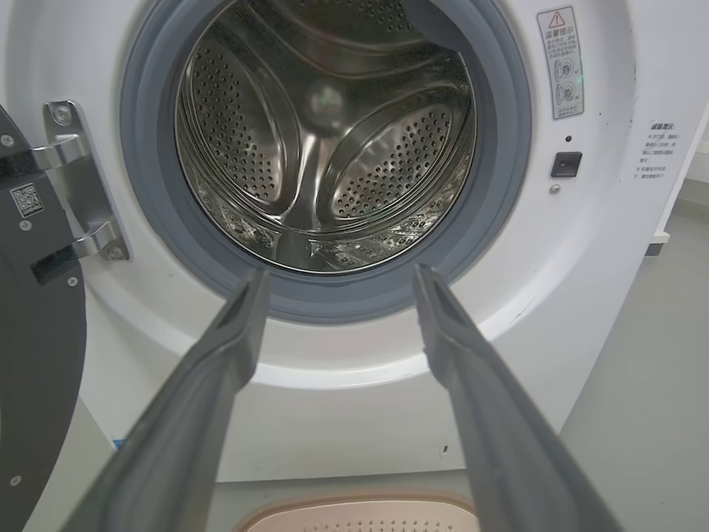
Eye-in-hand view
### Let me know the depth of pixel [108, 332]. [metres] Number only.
0.360

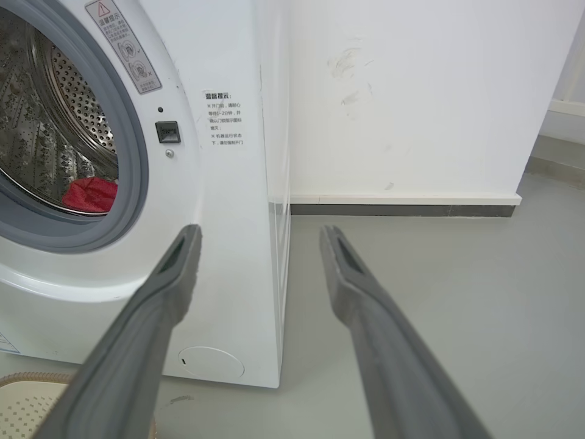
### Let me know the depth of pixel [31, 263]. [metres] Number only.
0.408

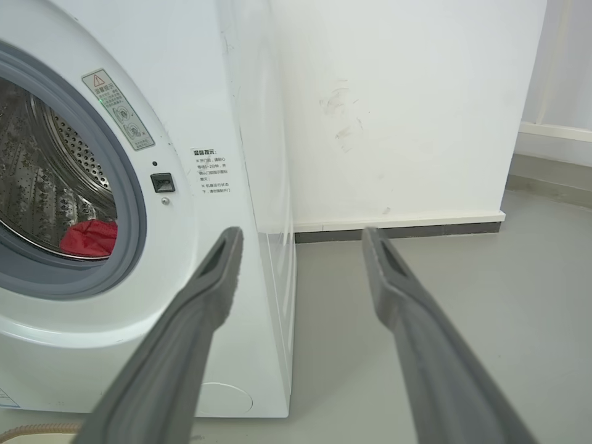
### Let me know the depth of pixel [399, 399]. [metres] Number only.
0.574

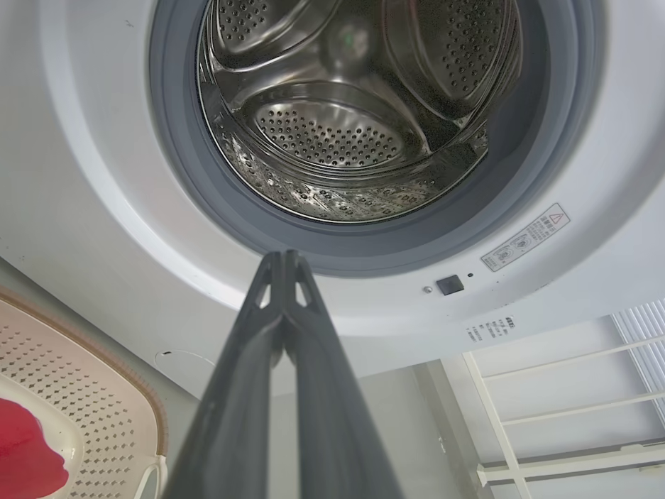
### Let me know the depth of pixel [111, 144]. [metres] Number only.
0.302

